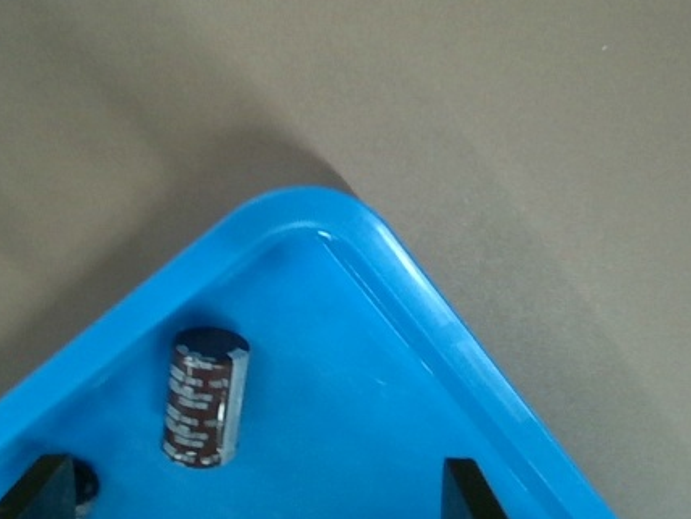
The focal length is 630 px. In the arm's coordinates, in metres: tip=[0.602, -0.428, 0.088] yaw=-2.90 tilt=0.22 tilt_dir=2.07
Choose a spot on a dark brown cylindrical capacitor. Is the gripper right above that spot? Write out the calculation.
Dark brown cylindrical capacitor: at (207, 356)
Spot straight below the gripper: (258, 343)
Error right in the image ≈ -0.018 m
Error up in the image ≈ 0.009 m (measured parallel to the ground, though from here the point appears below the landing spot)
Image right, in the arm's axes = (cos(yaw), sin(yaw)) = (cos(-2.90), sin(-2.90)) = (-0.971, -0.239)
Image up, in the arm's axes = (-sin(yaw), cos(yaw)) = (0.239, -0.971)
Move = error right · image right + error up · image up = -0.018 · (-0.971, -0.239) + 0.009 · (0.239, -0.971) = (0.020, -0.004) m
New position = tip + move = (0.602, -0.428) + (0.020, -0.004) = (0.622, -0.432) m
Distance to move = √(0.020² + (-0.004)²) = 0.02040 m
Lined up (within 0.02 m)? 0.02040 ≥ 0.02, so no
